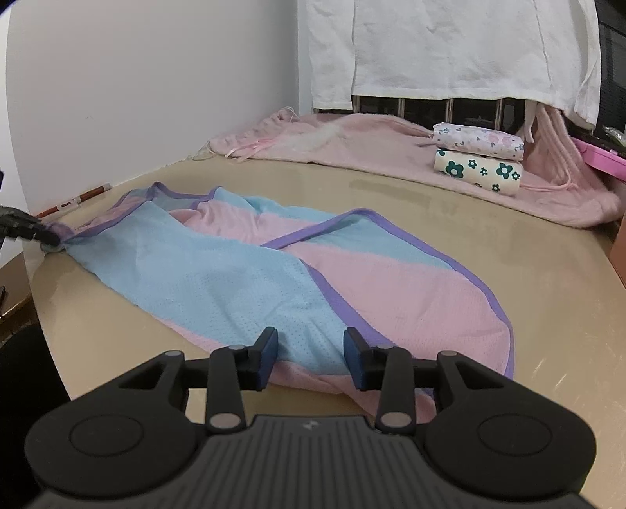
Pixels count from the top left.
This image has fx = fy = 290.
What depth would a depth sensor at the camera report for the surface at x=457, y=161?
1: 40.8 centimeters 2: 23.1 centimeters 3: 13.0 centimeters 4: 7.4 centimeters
1
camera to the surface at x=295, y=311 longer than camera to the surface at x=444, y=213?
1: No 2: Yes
1
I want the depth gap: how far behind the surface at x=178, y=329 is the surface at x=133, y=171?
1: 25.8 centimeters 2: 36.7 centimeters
2
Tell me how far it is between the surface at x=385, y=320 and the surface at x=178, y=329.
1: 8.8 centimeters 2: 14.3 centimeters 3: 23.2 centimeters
2
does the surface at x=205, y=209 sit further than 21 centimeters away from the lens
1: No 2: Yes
2
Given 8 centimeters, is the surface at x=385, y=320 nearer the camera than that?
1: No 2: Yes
1
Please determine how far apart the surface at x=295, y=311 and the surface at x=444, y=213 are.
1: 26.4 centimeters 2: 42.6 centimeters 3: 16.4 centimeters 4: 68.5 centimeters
1
